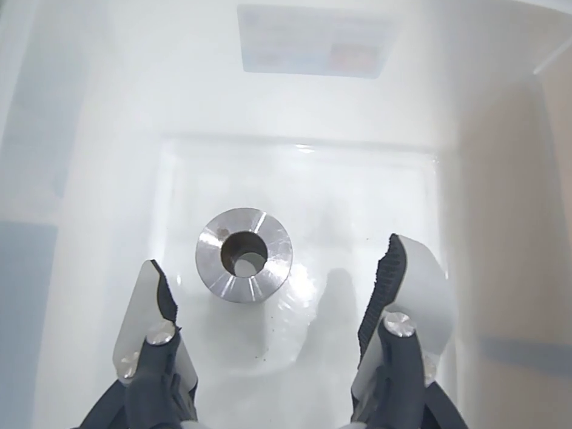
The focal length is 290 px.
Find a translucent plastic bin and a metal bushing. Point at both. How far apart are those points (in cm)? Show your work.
Translucent plastic bin: at (472, 109), depth ≈ 14.0 cm
Metal bushing: at (243, 249), depth ≈ 12.5 cm
Offset in the image plane ≈ 13.3 cm
Depth offset = 14.0 - 12.5 = 1.5 cm
Straight-line distance = sqrt(offset in the image plane^2 + depth offset^2) = sqrt(13.3^2 + 1.5^2) = 13.4 cm
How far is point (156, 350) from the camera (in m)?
0.082
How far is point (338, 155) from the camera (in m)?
0.176
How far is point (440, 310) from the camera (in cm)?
8.7
